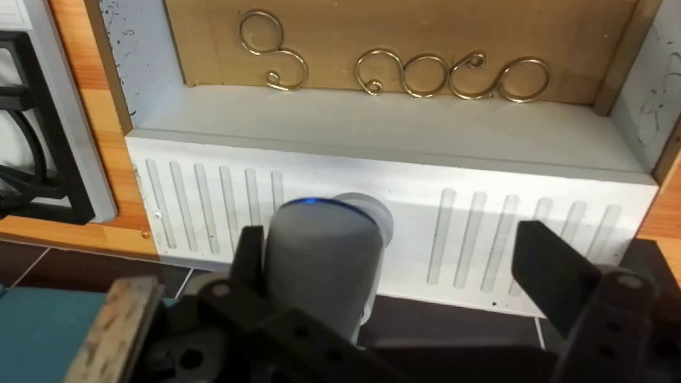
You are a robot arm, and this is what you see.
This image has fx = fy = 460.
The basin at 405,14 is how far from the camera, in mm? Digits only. 283
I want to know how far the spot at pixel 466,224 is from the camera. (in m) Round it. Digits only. 0.26
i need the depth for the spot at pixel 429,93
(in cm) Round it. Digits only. 30
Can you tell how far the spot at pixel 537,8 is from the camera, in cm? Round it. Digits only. 26
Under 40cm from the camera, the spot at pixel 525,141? Yes.
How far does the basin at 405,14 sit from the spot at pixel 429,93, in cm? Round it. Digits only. 5
